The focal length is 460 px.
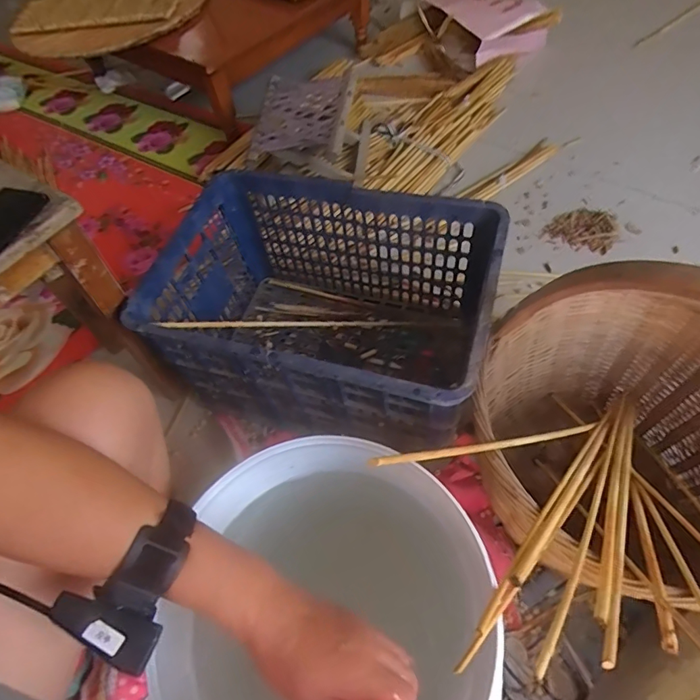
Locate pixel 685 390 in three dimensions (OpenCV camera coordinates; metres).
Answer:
(0.522, 0.063, 0.716)

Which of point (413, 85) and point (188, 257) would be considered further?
point (413, 85)

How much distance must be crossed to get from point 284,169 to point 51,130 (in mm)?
784

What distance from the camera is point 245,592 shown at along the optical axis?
325 mm

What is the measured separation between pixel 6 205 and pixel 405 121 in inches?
40.11

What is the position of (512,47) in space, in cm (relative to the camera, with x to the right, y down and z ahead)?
(51.0, -94.8, 144.5)

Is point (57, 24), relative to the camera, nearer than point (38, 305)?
No

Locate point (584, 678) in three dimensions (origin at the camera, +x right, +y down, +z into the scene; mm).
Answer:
(298, 418, 587)

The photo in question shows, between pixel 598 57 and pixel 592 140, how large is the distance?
0.439m

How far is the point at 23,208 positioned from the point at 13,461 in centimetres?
39.4

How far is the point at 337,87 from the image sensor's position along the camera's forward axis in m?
1.074

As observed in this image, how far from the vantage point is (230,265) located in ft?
3.090

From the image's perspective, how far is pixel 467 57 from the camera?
5.133ft

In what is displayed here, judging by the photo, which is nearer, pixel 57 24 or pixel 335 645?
pixel 335 645

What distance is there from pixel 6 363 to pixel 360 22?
1434 mm

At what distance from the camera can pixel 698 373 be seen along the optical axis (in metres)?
0.695

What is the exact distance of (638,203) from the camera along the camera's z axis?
111.0 centimetres

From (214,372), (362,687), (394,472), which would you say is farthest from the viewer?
(214,372)

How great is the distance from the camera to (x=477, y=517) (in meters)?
0.728

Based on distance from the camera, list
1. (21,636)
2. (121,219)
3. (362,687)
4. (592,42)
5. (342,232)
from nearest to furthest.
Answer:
(362,687)
(21,636)
(342,232)
(121,219)
(592,42)

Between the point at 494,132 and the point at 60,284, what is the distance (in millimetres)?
1129

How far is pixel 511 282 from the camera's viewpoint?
0.968 m

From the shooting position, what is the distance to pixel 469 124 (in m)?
1.276
